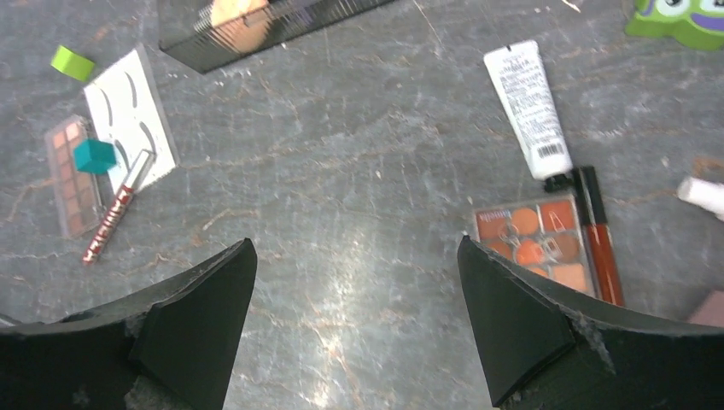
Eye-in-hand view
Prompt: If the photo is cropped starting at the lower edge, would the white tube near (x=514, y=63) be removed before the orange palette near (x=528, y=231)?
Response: No

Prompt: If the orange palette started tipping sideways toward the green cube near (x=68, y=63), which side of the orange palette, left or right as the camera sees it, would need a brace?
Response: Left

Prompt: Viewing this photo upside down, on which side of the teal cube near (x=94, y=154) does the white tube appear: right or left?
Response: Left

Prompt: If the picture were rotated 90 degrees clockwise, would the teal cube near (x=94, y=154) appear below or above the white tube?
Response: Above

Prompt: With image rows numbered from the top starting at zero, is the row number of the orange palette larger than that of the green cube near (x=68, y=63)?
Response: Yes

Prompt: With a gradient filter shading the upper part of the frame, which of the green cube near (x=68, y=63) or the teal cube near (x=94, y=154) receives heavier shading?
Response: The green cube

